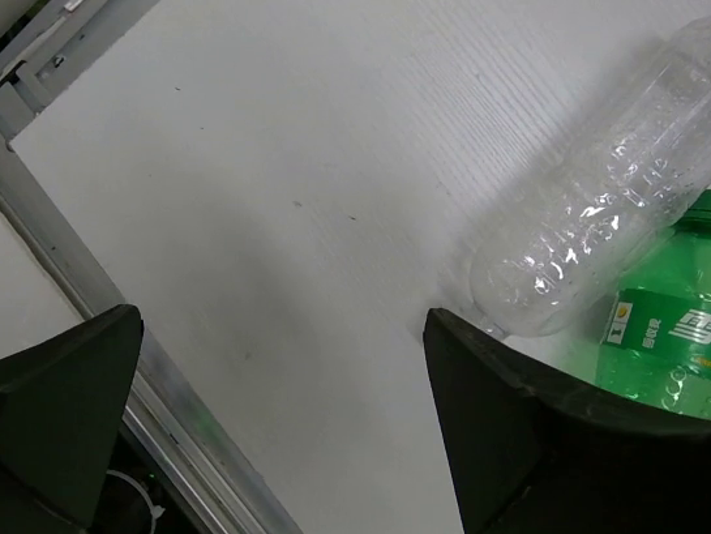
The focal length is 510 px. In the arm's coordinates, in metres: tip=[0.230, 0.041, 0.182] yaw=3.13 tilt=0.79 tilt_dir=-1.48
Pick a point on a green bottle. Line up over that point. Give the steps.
Green bottle: at (663, 347)
Spot straight below the gripper: (322, 258)
Gap right in the image ≈ 0.170 m
Gap up in the image ≈ -0.036 m
Image right, in the arm's axes = (cos(yaw), sin(yaw)) = (cos(3.13), sin(3.13)) = (-1.000, 0.012)
Image up, in the arm's axes = (-sin(yaw), cos(yaw)) = (-0.012, -1.000)
Move = gap right × image right + gap up × image up = 0.170 × (-1.000, 0.012) + (-0.036) × (-0.012, -1.000) = (-0.170, 0.038) m
New position = tip + move = (0.230, 0.041) + (-0.170, 0.038) = (0.060, 0.079) m
Length of the move = √((-0.170)² + 0.038²) = 0.174 m
Lined up to begin with (within 0.02 m)? 0.174 ≥ 0.02, so no
